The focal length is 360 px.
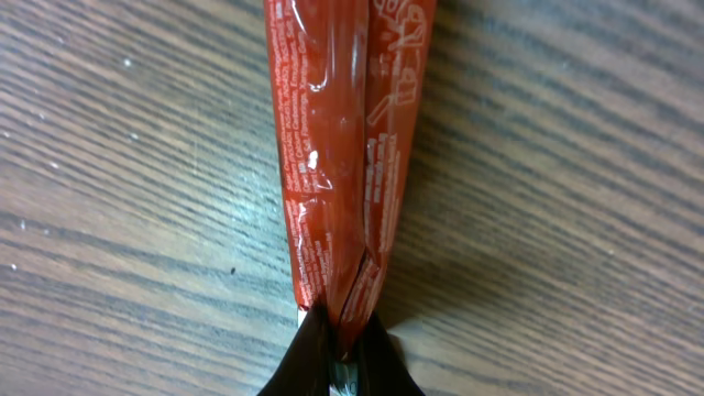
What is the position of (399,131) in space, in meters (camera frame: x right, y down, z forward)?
(0.010, -0.013, 0.070)

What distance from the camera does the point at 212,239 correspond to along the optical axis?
93mm

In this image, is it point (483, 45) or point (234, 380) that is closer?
point (483, 45)

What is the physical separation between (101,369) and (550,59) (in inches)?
6.41

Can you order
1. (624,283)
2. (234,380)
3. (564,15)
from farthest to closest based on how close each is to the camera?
(234,380)
(624,283)
(564,15)

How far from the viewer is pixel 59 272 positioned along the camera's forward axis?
10.6 cm

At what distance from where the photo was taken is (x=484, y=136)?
0.236ft

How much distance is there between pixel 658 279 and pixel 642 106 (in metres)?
0.042

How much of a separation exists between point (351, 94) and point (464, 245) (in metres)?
0.044

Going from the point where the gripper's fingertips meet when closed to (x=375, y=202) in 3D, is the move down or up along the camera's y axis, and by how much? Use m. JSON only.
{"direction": "up", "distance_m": 0.033}

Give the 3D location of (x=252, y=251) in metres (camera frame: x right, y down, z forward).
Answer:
(-0.025, 0.014, 0.093)

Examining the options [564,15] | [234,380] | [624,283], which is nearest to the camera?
[564,15]

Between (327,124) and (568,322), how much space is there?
0.077 m

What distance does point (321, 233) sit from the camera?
7.8cm

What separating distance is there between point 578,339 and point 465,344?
0.091ft

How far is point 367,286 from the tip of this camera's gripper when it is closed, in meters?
0.020

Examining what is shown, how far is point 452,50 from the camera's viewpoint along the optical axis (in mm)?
66

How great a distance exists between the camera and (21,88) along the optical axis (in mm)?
82

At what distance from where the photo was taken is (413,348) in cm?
10.0

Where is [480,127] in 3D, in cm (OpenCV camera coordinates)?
(2.6, -1.4, 7.1)

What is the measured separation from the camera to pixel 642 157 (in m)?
0.069

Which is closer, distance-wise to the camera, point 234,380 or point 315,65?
point 315,65

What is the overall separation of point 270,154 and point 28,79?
58mm

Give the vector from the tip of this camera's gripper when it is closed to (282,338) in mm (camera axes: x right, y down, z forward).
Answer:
(-20, 7, 11)

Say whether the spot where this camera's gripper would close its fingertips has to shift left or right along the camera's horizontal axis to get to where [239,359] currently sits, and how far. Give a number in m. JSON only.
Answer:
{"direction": "left", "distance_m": 0.034}

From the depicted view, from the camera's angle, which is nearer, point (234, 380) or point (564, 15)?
point (564, 15)

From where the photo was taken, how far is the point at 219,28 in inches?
2.75
